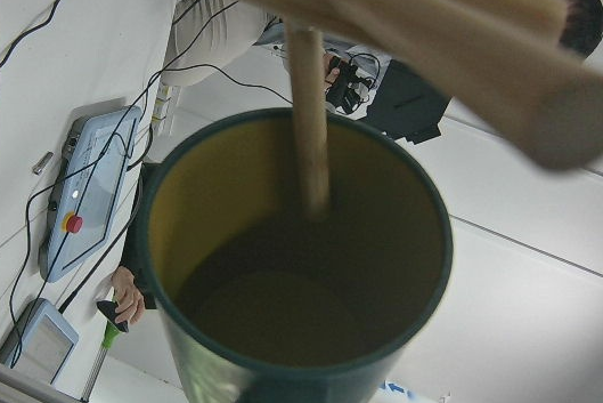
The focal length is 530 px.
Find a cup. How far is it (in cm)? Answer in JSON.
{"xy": [290, 313], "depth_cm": 18.3}
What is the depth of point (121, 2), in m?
0.827
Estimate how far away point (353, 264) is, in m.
0.172
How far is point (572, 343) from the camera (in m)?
2.519
